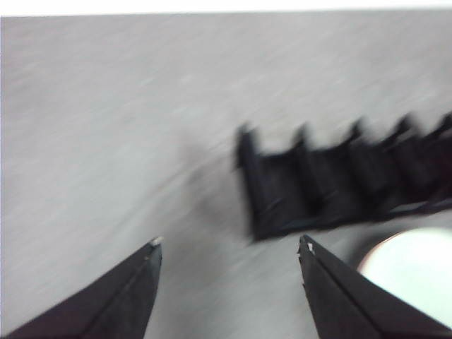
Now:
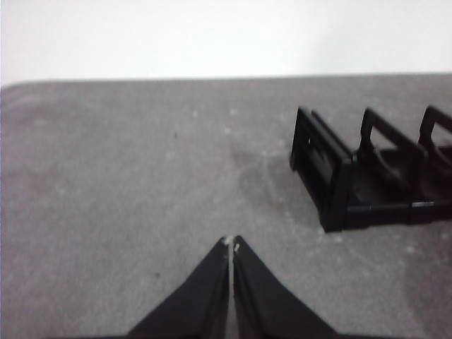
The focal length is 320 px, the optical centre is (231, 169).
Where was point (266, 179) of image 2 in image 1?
[211, 181]
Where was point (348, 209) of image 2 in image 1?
[271, 229]
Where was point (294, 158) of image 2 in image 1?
[237, 159]
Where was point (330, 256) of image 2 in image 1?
[253, 267]
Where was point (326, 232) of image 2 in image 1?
[254, 242]
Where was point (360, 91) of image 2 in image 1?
[318, 43]
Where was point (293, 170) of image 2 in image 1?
[237, 168]
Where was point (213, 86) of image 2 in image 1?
[165, 32]
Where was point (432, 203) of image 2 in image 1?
[339, 218]
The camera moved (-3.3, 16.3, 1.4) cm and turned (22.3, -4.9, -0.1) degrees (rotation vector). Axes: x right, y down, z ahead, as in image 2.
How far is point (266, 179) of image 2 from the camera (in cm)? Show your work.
In image 1: (211, 181)
Lens distortion: small
With the camera's turn undone = (211, 181) rotated by (-22.3, 4.9, 0.1) degrees = (238, 314)
Disparity in y = 314 - 179 = 135 px
Pixels from centre = 314 - 169 = 145 px
Depth = (focal length * move down - pixels from centre * move ahead) / disparity = (320 * 16.3 - 145 * 1.4) / 135 = (5216 - 203) / 135 = 5013 / 135 = 37.1 cm
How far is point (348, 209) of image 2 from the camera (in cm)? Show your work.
In image 1: (271, 229)
Lens distortion: small
With the camera's turn undone = (271, 229) rotated by (-22.3, 4.9, 0.1) degrees = (309, 379)
Disparity in y = 379 - 209 = 170 px
Pixels from centre = 379 - 169 = 210 px
Depth = (focal length * move down - pixels from centre * move ahead) / disparity = (320 * 16.3 - 210 * 1.4) / 170 = (5216 - 294) / 170 = 4922 / 170 = 29.0 cm
